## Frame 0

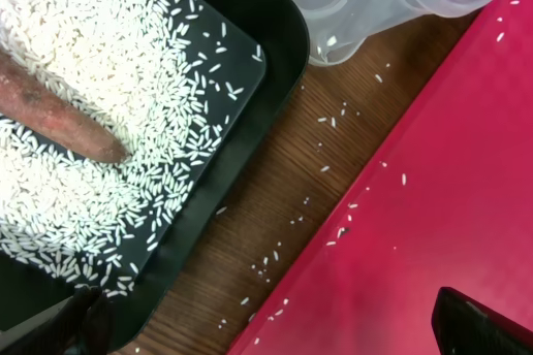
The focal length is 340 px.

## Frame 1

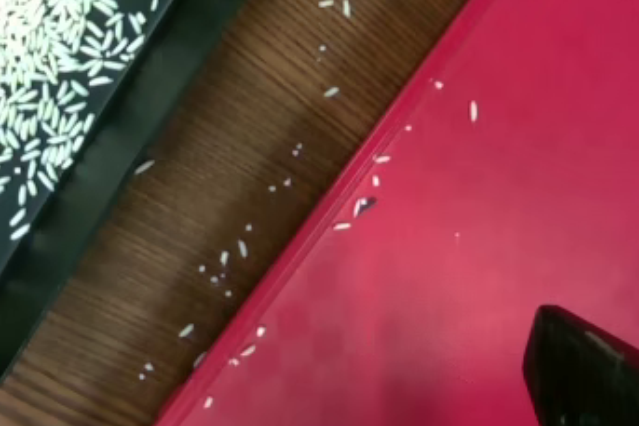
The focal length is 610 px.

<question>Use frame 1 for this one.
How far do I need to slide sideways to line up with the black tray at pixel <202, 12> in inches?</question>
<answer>0.4 inches to the left</answer>
